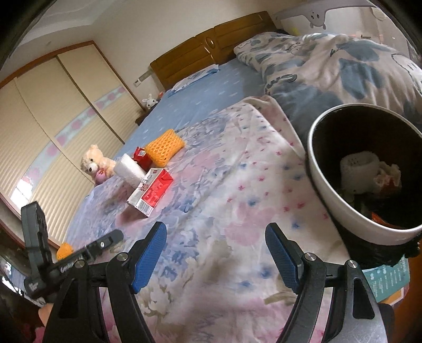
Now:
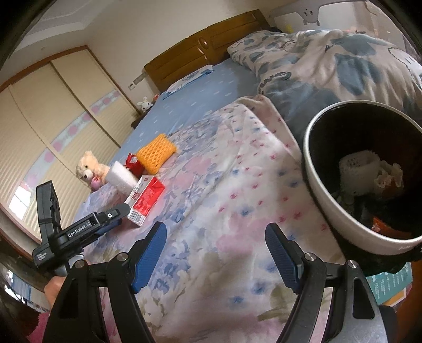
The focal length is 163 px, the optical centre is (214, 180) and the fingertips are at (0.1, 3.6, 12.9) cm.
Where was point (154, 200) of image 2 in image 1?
[162, 191]
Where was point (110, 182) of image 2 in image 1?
[117, 174]
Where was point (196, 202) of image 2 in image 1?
[205, 193]
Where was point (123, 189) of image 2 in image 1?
[130, 180]
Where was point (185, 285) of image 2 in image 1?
[193, 271]
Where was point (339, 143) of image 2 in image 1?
[341, 143]
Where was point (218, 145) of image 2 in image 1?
[226, 141]
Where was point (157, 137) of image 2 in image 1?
[166, 132]
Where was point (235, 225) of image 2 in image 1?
[243, 215]
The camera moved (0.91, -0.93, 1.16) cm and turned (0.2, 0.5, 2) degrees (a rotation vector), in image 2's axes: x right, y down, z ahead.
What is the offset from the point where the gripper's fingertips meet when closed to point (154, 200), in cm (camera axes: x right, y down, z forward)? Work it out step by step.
Match in image 1: (162, 191)
Lens distortion: small
With the camera's turn undone = (162, 191) rotated by (-0.2, -0.5, -2) degrees = (161, 193)
Parallax in x = 161 - 154 = 7 px, too small to triangulate
Estimated depth ~ 25.9 cm
Right of the camera ~ -10.1 cm
Down from the camera ~ 3.2 cm
From the fingertips = (right, down, depth) - fingertips = (-10.1, 3.2, 25.9) - (0.1, 3.6, 12.9) = (-10.2, -0.4, 13.0) cm
Between the fingers? no
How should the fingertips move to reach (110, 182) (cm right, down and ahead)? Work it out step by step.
Match in image 1: (117, 174)
Lens distortion: too large to triangulate
Estimated depth ~ 26.7 cm
Right of the camera ~ -20.0 cm
Down from the camera ~ 0.3 cm
From the fingertips = (right, down, depth) - fingertips = (-20.0, 0.3, 26.7) - (0.1, 3.6, 12.9) = (-20.1, -3.3, 13.8) cm
Between the fingers? no
